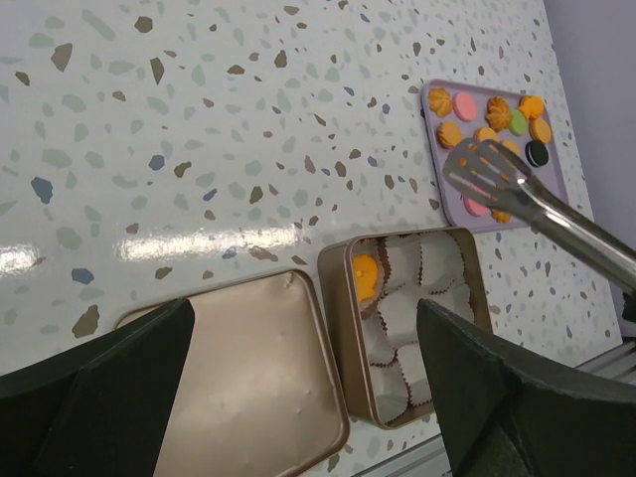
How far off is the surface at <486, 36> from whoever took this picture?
64.5 cm
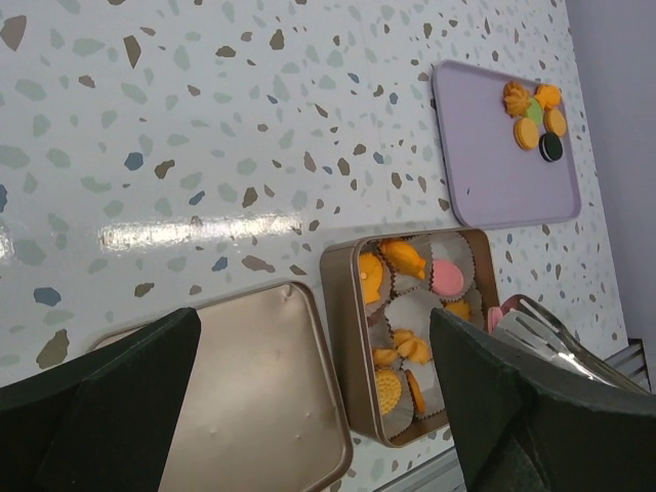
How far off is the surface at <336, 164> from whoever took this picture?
40.8 cm
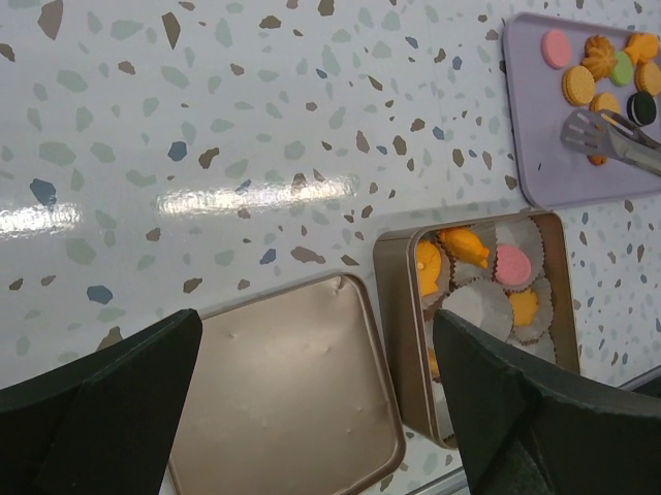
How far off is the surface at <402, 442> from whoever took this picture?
36.3 cm
